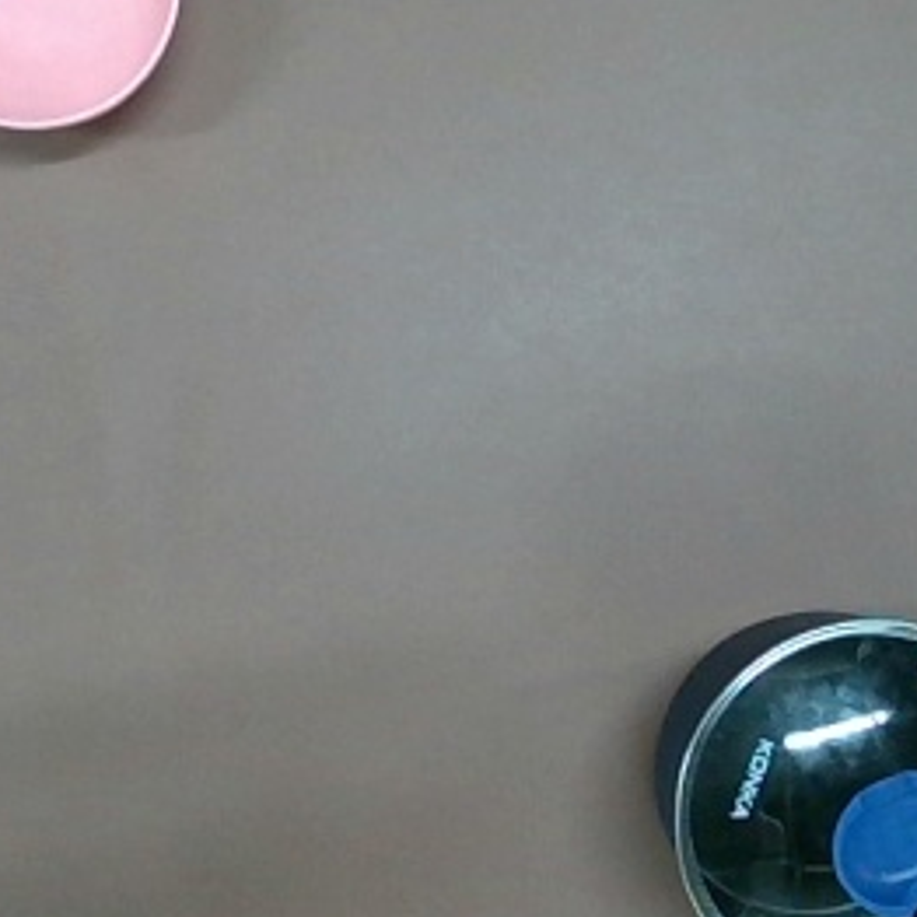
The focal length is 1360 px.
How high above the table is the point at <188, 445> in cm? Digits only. 0.0
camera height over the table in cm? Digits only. 66.6
